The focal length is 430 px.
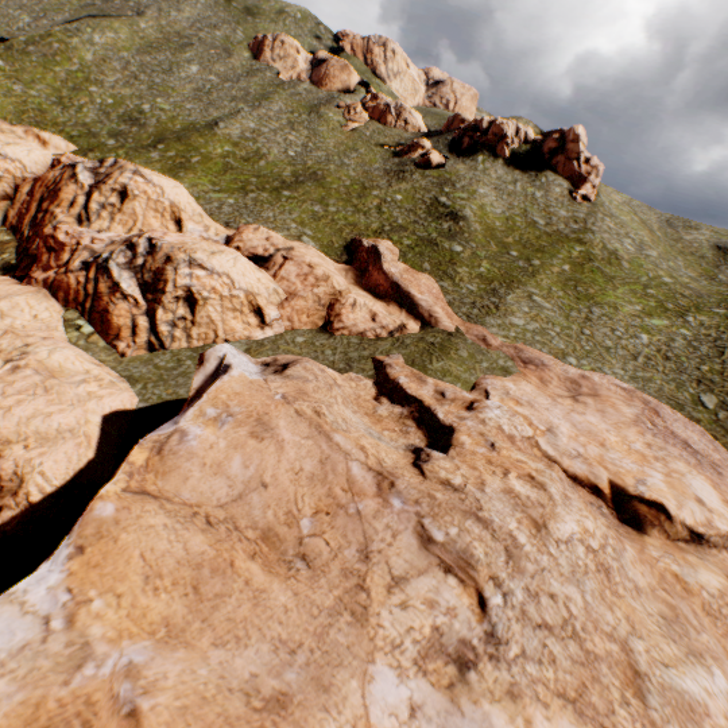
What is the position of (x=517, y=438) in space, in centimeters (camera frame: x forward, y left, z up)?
(2284, -821, -392)

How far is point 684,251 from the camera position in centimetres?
6067

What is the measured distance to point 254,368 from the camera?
2391cm

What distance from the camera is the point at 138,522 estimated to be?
14420 mm

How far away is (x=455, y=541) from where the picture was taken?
50.6 feet

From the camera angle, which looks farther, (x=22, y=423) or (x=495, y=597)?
(x=22, y=423)

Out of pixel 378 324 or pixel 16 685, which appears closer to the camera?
pixel 16 685

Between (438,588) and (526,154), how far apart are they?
67.7 m

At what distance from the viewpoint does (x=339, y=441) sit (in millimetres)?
19060

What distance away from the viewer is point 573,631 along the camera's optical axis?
46.7 ft

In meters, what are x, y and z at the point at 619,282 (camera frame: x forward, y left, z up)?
(45.10, -27.91, 8.97)

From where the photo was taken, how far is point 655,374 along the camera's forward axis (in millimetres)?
33862

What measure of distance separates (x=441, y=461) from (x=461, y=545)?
4287 mm

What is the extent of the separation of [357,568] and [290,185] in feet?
173

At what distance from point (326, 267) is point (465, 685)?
3275 centimetres

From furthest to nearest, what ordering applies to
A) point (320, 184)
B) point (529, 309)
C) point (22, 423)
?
point (320, 184)
point (529, 309)
point (22, 423)

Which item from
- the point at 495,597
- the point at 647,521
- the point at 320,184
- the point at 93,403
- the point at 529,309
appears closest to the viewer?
the point at 495,597

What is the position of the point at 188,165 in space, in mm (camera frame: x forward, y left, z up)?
(57272, 23251, 26650)

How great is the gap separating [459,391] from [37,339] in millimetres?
26248

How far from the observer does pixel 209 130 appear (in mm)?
64512

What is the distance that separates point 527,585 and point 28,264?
43.2 metres

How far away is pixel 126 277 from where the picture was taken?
105 ft

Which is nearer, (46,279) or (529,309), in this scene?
(46,279)
